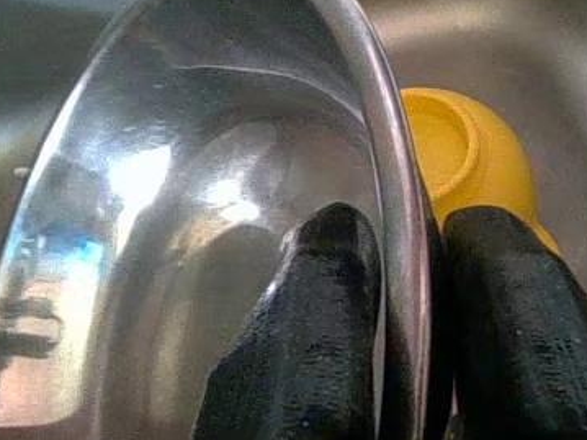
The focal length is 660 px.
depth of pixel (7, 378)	0.20 m.
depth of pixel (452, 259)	0.08 m.
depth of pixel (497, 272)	0.07 m.
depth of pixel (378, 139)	0.09 m.
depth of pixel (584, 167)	0.29 m.
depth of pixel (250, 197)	0.17 m.
